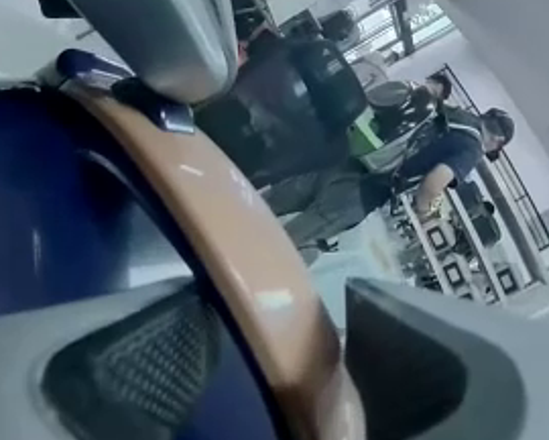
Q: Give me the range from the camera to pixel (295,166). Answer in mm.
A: 1064 mm
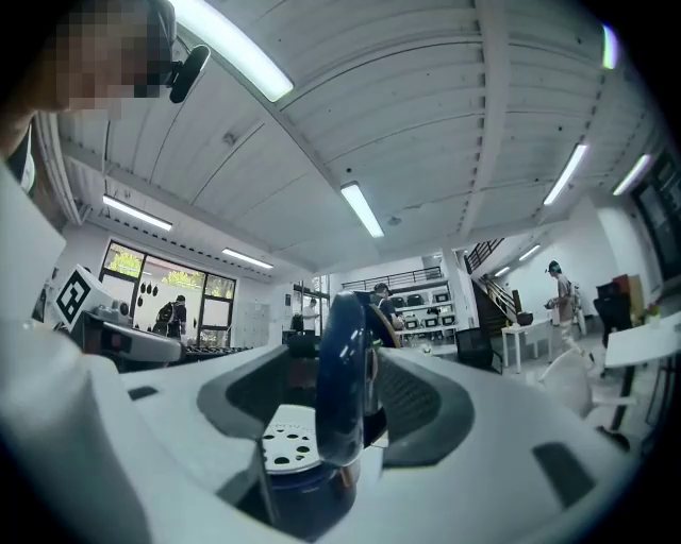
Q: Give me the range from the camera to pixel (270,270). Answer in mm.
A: 4503 mm
